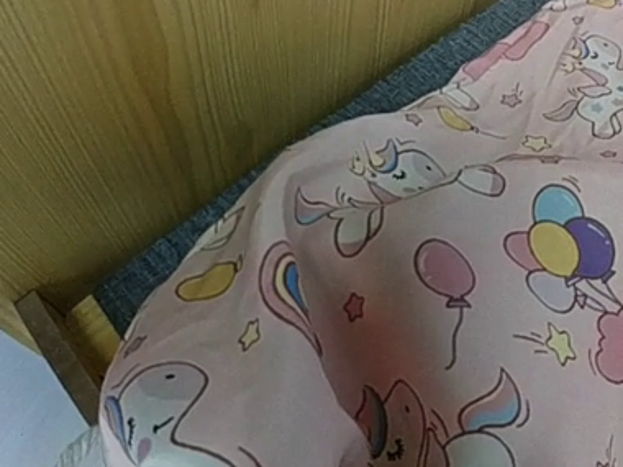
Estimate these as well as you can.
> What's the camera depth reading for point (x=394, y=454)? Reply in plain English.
Approximately 4.3in.
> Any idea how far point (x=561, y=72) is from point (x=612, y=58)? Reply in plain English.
Roughly 0.9in in a straight line.
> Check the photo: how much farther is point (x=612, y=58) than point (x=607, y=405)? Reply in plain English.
Just about 3.6in.
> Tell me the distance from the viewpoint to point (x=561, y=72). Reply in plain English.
7.8in, roughly.
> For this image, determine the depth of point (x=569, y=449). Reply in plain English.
That's 3.9in.
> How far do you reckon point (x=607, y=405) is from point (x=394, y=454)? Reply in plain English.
Estimated: 1.8in.
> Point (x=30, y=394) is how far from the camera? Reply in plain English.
10.2in.
